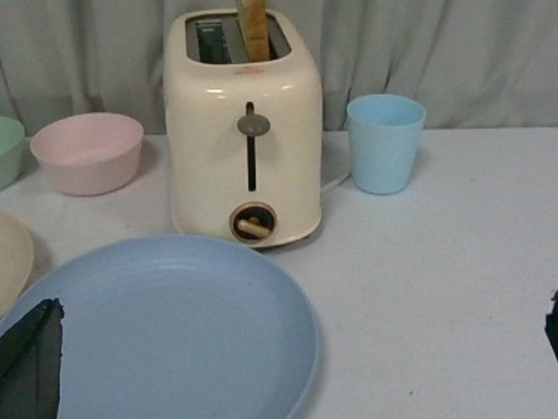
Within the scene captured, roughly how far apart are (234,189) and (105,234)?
0.15 metres

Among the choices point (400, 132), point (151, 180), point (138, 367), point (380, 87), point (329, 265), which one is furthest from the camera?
point (380, 87)

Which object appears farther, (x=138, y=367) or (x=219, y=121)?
(x=219, y=121)

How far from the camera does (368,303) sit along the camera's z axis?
48.0cm

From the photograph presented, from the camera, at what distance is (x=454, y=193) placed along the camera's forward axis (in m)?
0.61

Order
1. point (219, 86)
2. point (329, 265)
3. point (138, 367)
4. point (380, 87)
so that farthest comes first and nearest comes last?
point (380, 87)
point (329, 265)
point (219, 86)
point (138, 367)

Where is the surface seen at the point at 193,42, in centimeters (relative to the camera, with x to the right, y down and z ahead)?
(-7.7, -15.0, 52.3)

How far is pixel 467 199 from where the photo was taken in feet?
1.99

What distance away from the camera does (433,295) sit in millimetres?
490

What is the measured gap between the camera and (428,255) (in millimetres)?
531

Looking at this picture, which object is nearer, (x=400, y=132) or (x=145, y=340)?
(x=145, y=340)

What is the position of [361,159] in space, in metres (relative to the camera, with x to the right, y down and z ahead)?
(0.080, -0.050, 0.595)

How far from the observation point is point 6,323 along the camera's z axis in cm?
40.8

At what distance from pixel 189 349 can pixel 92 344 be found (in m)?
0.07

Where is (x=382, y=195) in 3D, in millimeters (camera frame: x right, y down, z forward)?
(102, -15, 607)

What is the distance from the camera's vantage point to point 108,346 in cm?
42.6

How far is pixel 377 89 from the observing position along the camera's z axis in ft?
2.19

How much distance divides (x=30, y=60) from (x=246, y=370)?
1.398ft

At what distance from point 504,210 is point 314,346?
0.28m

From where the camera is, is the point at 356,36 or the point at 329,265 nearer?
the point at 329,265

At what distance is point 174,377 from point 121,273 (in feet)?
0.37

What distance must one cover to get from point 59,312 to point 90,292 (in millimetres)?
387

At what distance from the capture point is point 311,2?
0.59 metres
